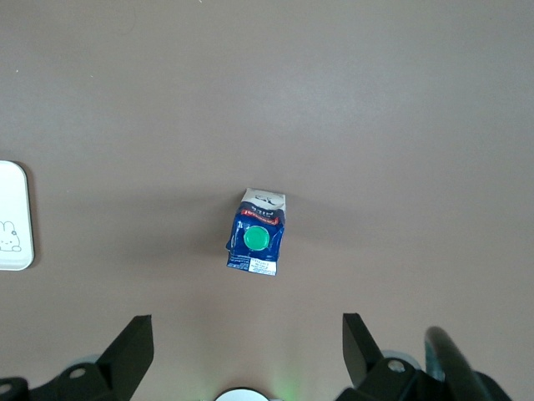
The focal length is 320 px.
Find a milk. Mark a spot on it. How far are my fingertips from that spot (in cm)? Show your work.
Where the fingertips would meet: at (247, 319), depth ≈ 16.4 cm
Milk: at (259, 238), depth ≈ 43.1 cm
Forward = object depth − fingertip depth = 43.1 − 16.4 = 26.7 cm
Right of the fingertips ≈ -0.1 cm
Down from the fingertips ≈ -1.1 cm
Straight-line distance = √(forward² + right² + down²) = √(26.7² + (-0.1)² + (-1.1)²) = 26.7 cm
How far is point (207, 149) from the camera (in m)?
0.61
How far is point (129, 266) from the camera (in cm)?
66.1
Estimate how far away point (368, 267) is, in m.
0.66
